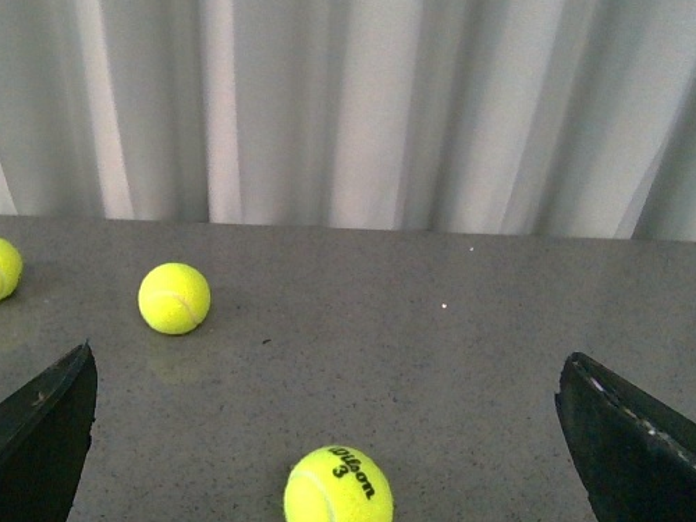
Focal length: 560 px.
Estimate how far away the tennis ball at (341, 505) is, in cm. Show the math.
Physical span: about 6.6 cm
Edge pixels: (283, 505), (393, 505)
Span in pixels = 393 - 283 = 110 px
Distance from the camera = focal length * physical span / span in pixels = 560 * 6.6 / 110 = 33.6 cm
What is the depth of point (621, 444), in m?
0.08
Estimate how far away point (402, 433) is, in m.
0.43
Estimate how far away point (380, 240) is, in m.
0.70
